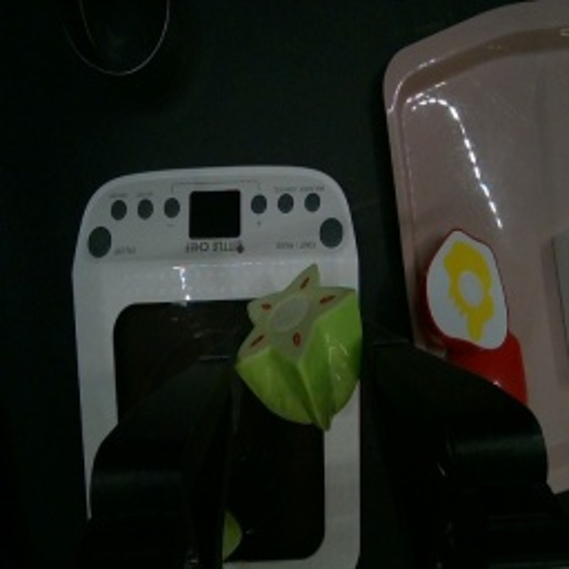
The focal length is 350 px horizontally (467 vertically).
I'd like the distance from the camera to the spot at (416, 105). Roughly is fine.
~23 cm
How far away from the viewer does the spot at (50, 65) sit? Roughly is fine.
~24 cm
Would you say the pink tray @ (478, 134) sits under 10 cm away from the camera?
No
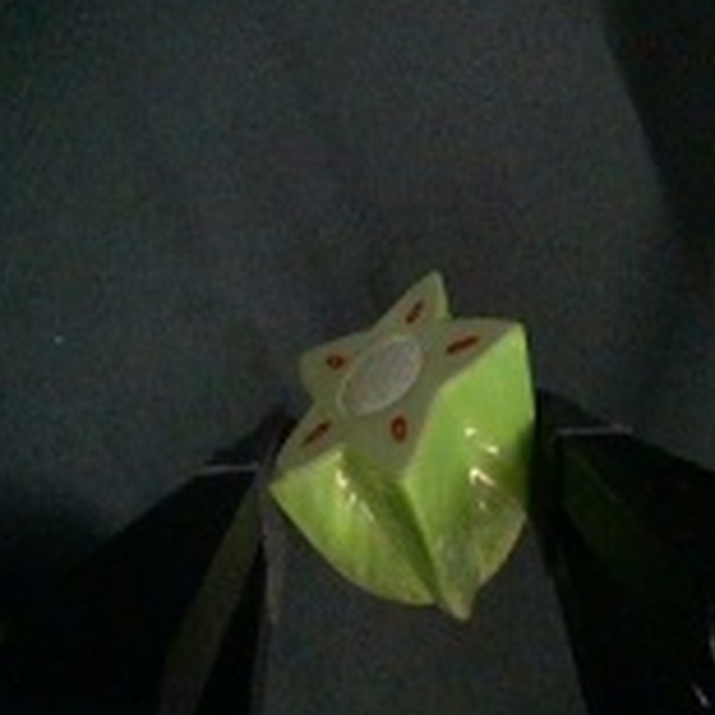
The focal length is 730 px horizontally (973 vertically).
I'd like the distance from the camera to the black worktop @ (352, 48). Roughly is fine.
~25 cm
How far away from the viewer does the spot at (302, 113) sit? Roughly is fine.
~26 cm
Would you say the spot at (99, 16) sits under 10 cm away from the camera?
No
